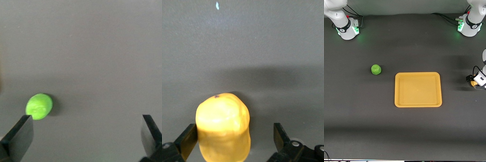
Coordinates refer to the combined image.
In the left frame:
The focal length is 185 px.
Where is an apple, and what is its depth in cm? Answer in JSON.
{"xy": [39, 106], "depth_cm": 55.1}
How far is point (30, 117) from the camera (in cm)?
15.0
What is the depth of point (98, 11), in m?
0.55
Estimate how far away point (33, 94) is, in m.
0.61
